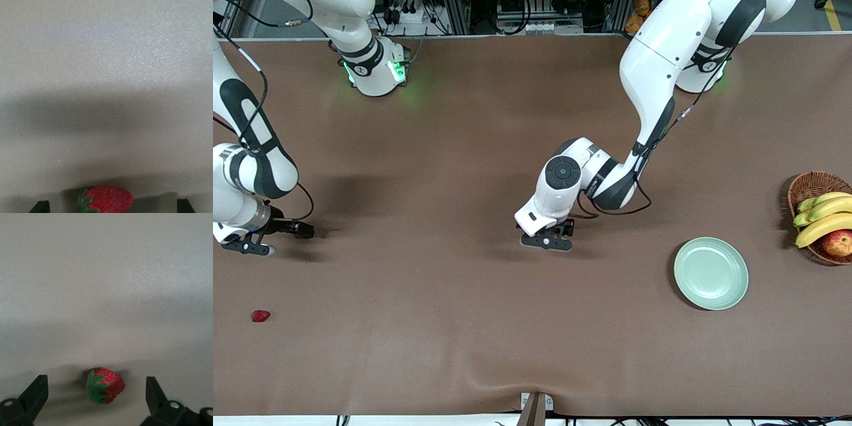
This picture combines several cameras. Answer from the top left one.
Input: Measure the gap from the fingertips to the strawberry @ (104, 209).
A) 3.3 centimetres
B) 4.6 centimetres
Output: A
